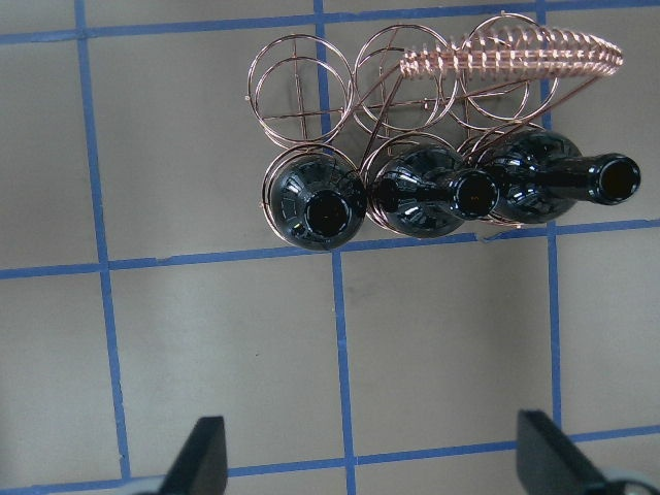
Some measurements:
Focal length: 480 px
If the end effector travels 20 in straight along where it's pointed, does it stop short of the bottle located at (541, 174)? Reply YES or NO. NO
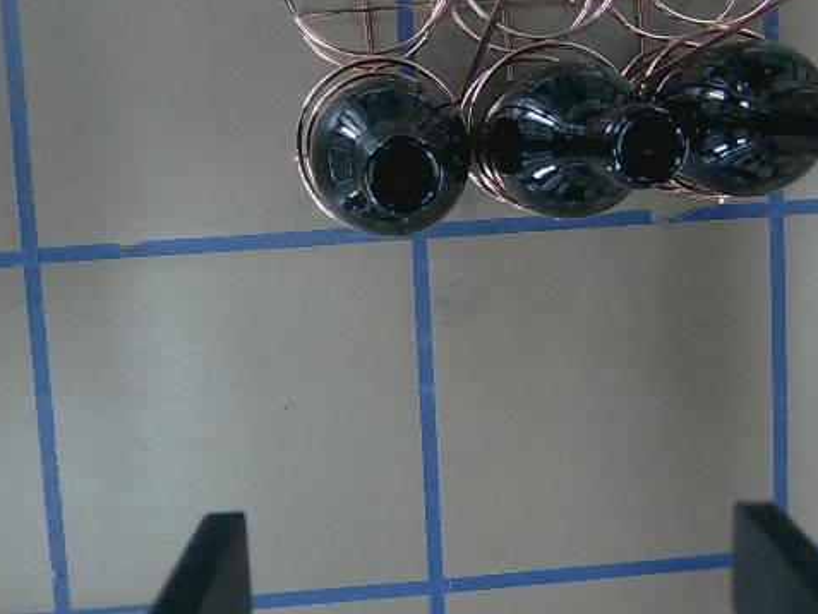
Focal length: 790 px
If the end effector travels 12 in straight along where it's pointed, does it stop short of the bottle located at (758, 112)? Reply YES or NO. NO
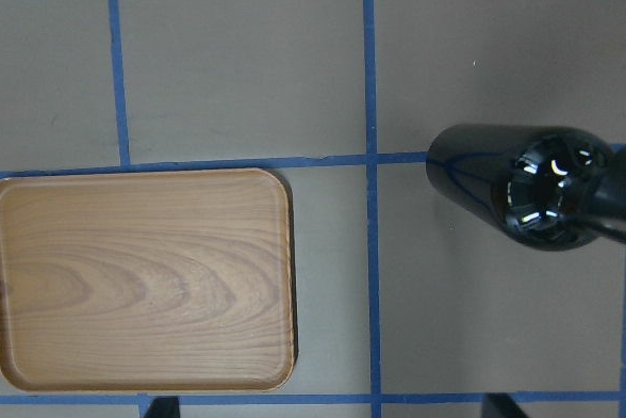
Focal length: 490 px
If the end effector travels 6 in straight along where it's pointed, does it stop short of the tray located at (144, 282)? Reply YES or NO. YES
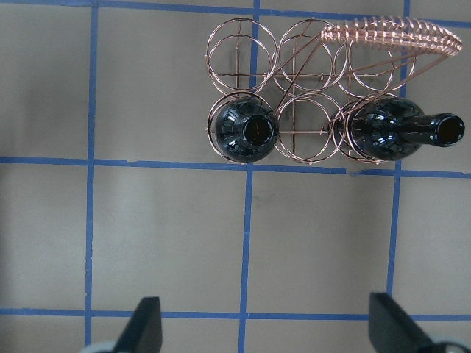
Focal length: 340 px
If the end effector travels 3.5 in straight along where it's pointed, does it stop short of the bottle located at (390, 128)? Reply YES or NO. YES
